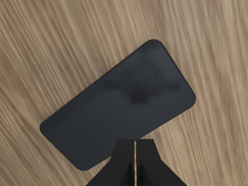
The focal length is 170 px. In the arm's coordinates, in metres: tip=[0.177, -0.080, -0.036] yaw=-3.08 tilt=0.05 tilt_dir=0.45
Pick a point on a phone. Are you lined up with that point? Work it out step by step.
Phone: pixel (120, 106)
Where the gripper would land: (137, 115)
Gap right in the image ≈ -0.016 m
Gap up in the image ≈ 0.009 m
Image right, in the arm's axes = (cos(yaw), sin(yaw)) = (cos(-3.08), sin(-3.08)) = (-0.998, -0.062)
Image up, in the arm's axes = (-sin(yaw), cos(yaw)) = (0.062, -0.998)
Move = gap right * image right + gap up * image up = -0.016 * (-0.998, -0.062) + 0.009 * (0.062, -0.998) = (0.017, -0.008) m
New position = tip + move = (0.177, -0.080) + (0.017, -0.008) = (0.194, -0.088) m
Distance to move = sqrt(0.017^2 + (-0.008)^2) = 0.019 m
Lined up (within 0.02 m)? 0.019 < 0.02, so yes
